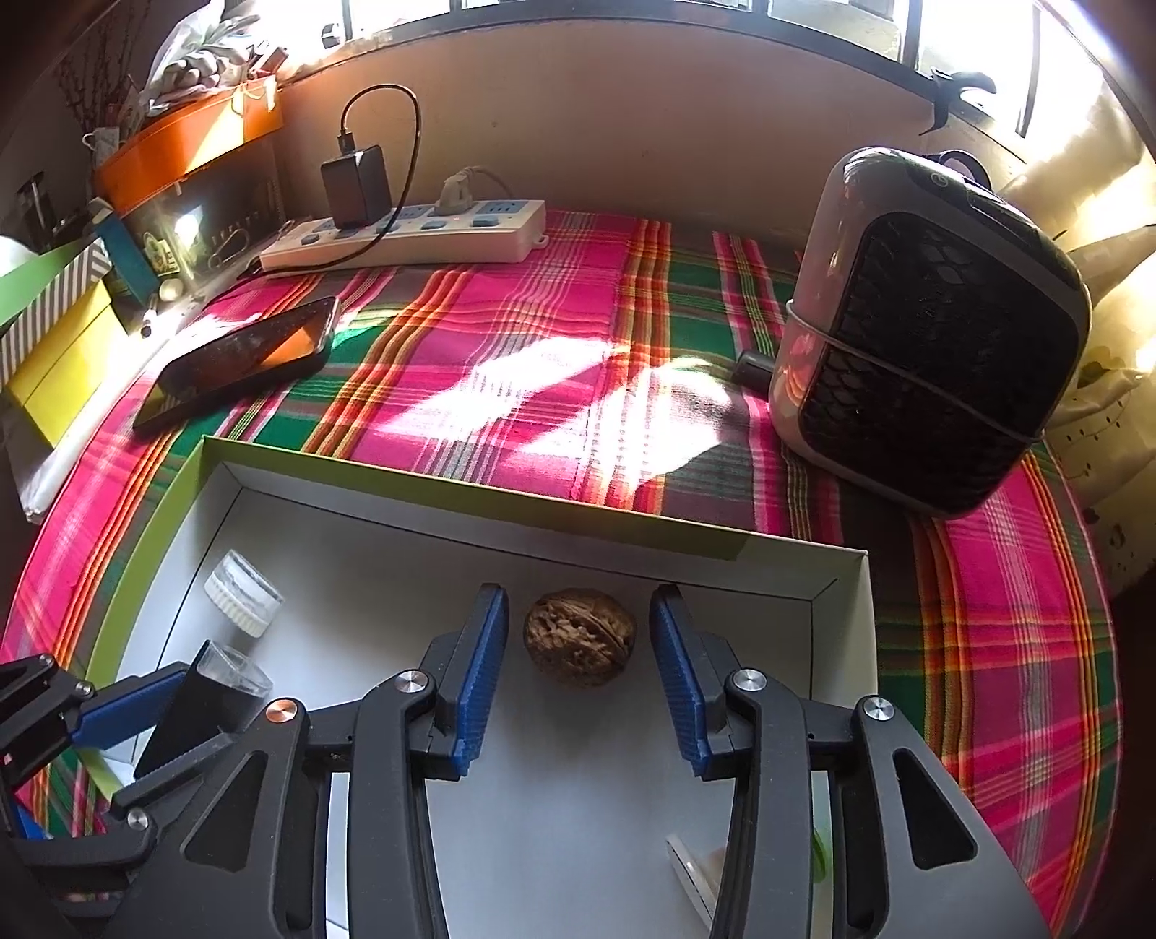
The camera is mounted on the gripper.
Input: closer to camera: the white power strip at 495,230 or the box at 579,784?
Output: The box, I think.
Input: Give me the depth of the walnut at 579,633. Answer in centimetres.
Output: Roughly 10.7 cm.
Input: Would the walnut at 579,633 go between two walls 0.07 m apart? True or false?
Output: True.
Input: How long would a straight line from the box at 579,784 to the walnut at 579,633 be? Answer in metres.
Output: 0.046 m
